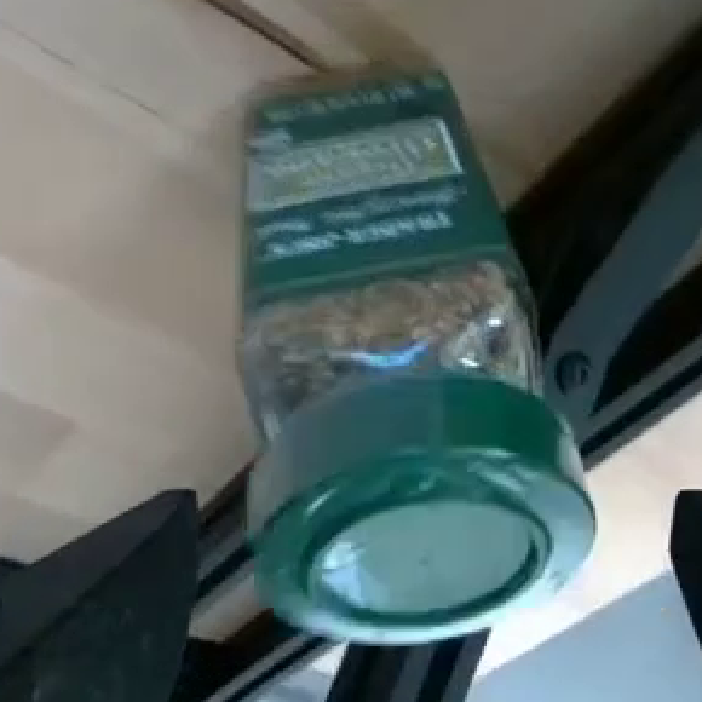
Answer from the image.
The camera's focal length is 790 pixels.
Q: Before the grasp: does the green lid fit within a 6 centimetres grip aperture?
A: yes
